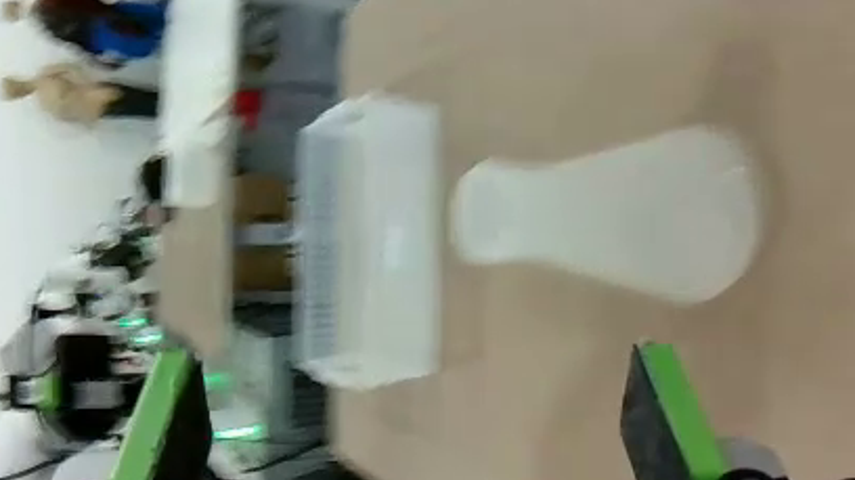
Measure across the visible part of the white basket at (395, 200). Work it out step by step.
True size ≈ 28.2 cm
Edge pixels: (368, 95), (368, 386)
Size in the image = 386 − 95 = 291 px
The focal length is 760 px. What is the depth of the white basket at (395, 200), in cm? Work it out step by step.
Distance = focal length × true size / size in the image = 760 × 28.2 / 291 = 73.6 cm
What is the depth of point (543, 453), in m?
0.564
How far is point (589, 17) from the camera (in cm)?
55.5
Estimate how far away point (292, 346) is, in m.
1.834
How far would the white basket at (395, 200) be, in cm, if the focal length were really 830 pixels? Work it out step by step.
Distance = focal length × true size / size in the image = 830 × 28.2 / 291 = 80.4 cm
